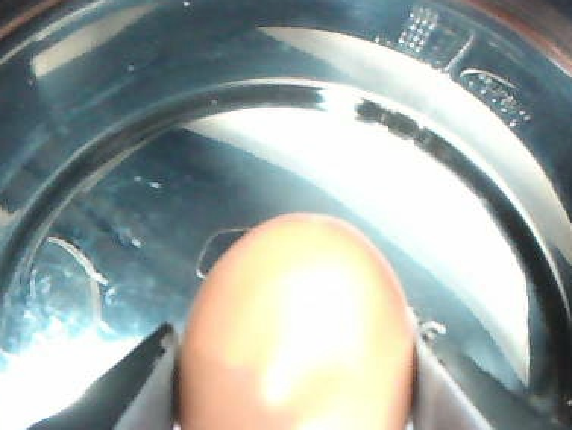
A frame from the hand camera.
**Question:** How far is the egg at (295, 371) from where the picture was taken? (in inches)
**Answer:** 4.4

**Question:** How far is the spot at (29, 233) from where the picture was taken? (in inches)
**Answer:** 6.4

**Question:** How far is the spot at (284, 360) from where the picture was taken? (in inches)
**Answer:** 4.4

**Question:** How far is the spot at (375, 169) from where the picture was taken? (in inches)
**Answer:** 6.5

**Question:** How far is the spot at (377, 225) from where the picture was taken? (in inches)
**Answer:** 6.5

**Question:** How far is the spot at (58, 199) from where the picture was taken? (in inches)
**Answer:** 6.4

